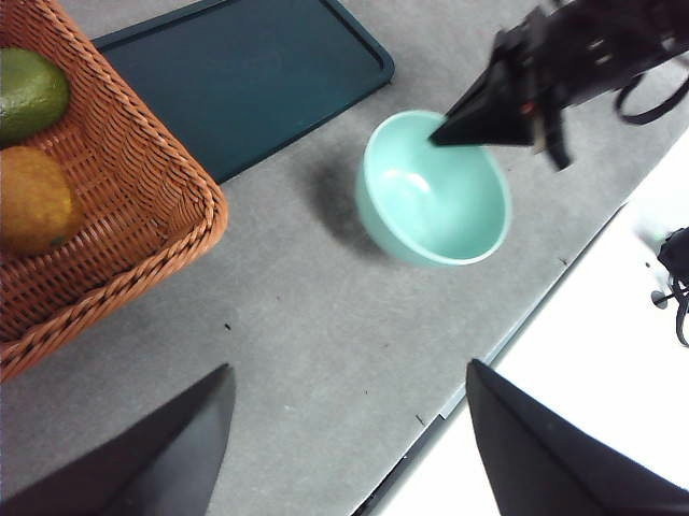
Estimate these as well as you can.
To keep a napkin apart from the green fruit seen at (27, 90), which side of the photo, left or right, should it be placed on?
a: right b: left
a
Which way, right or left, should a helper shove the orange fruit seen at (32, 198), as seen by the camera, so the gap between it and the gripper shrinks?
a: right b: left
a
